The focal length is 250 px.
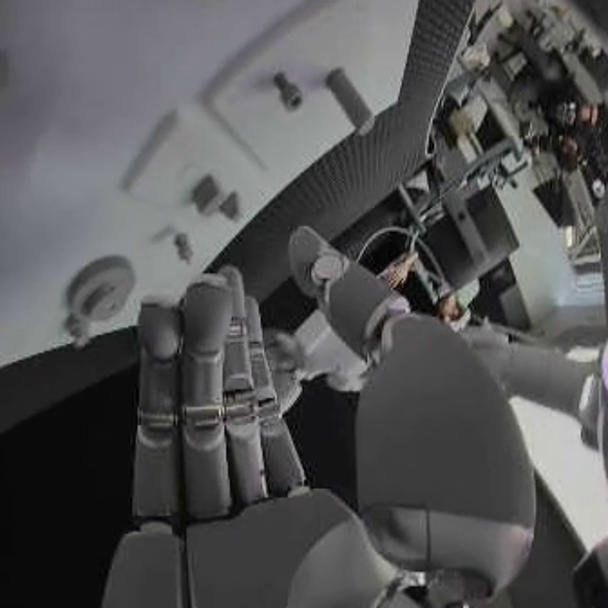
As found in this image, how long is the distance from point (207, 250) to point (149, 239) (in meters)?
0.096

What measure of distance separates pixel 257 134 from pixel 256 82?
0.152 feet

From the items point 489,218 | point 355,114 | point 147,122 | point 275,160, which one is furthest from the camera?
point 489,218

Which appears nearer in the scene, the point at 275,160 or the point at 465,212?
the point at 275,160

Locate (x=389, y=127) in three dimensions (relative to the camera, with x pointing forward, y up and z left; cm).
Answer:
(30.1, 20.2, -11.7)

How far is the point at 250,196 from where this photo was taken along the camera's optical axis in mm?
247

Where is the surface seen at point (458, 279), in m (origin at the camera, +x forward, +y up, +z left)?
(1.058, 0.119, -0.758)

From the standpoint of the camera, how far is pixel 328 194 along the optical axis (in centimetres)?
39.1

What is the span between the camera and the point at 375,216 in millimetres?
1230

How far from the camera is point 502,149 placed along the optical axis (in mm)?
846

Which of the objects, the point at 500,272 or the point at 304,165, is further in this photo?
the point at 500,272

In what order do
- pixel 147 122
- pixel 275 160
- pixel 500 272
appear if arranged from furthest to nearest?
pixel 500 272
pixel 275 160
pixel 147 122

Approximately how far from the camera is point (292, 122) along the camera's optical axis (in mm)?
187

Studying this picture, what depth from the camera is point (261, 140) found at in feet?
0.606

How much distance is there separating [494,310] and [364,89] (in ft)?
9.908

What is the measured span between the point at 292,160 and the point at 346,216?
0.363 meters

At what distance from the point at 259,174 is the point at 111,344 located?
0.858 ft

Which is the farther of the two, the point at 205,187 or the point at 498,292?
the point at 498,292

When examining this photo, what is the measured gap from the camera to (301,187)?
0.314 meters

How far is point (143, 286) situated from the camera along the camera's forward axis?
0.753ft

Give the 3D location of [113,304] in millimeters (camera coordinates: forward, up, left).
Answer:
(172, 5, 164)

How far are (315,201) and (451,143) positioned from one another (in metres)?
1.094

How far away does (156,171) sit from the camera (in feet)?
0.444
